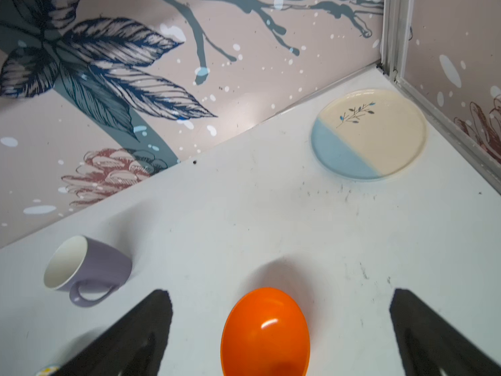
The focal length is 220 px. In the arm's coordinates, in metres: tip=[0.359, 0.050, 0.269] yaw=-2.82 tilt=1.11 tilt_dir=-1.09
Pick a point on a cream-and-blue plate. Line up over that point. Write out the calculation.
Cream-and-blue plate: at (368, 133)
Spot straight below the gripper: (338, 333)
Error right in the picture ~ 0.100 m
Error up in the picture ~ 0.301 m
Picture right, in the arm's axes = (cos(yaw), sin(yaw)) = (cos(-2.82), sin(-2.82)) = (-0.949, -0.316)
Picture up, in the arm's axes = (-sin(yaw), cos(yaw)) = (0.316, -0.949)
Move = error right * picture right + error up * picture up = 0.100 * (-0.949, -0.316) + 0.301 * (0.316, -0.949) = (0.000, -0.317) m
New position = tip + move = (0.359, 0.050) + (0.000, -0.317) = (0.359, -0.267) m
Distance to move = sqrt(0.000**2 + (-0.317)**2) = 0.317 m
Already lined up (within 0.02 m)? 0.317 >= 0.02, so no
